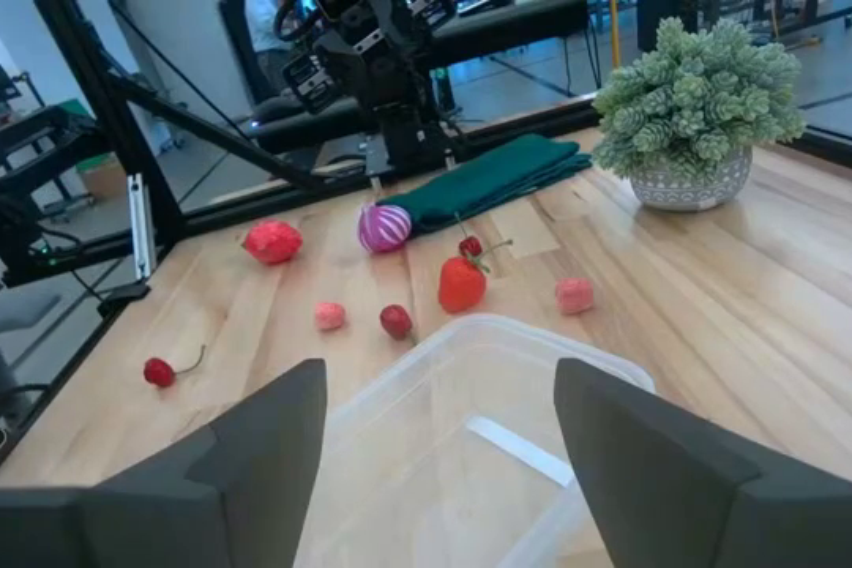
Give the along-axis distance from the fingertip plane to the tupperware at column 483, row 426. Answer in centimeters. 15.7
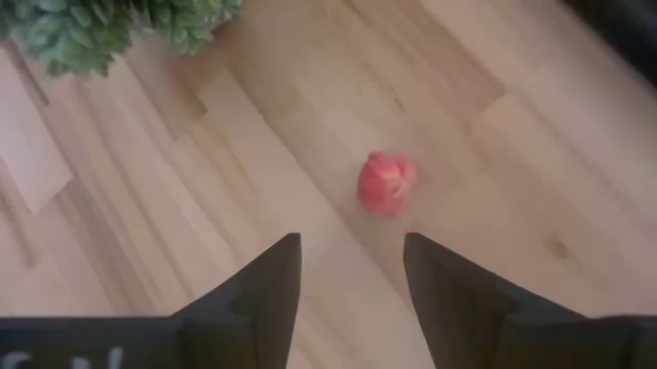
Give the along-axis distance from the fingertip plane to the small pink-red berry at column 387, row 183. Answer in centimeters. 4.3
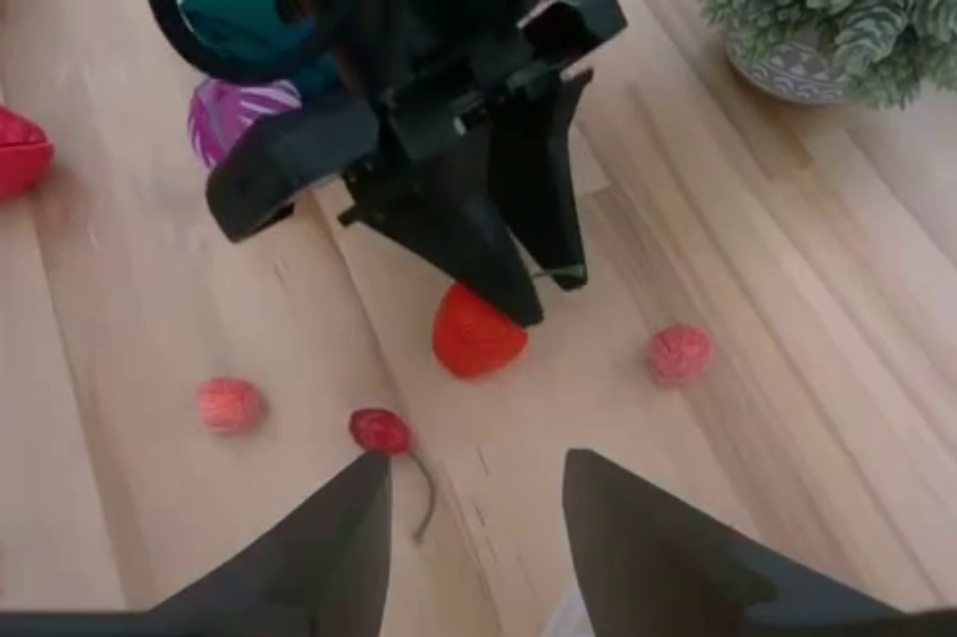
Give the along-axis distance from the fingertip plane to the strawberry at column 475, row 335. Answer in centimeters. 15.7
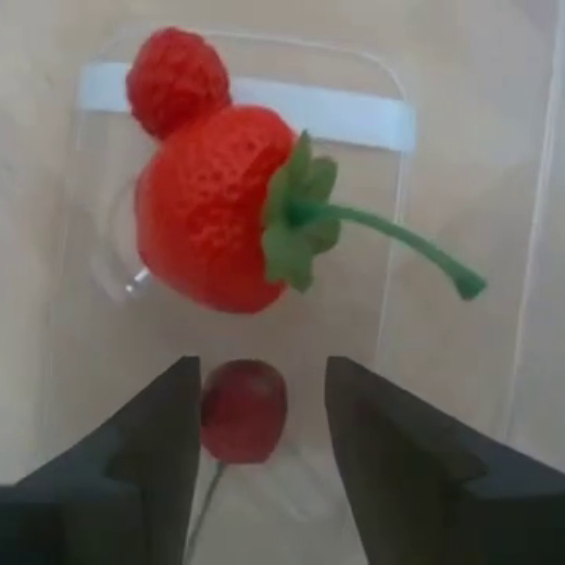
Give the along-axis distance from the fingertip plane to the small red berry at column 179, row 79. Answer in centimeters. 1.7
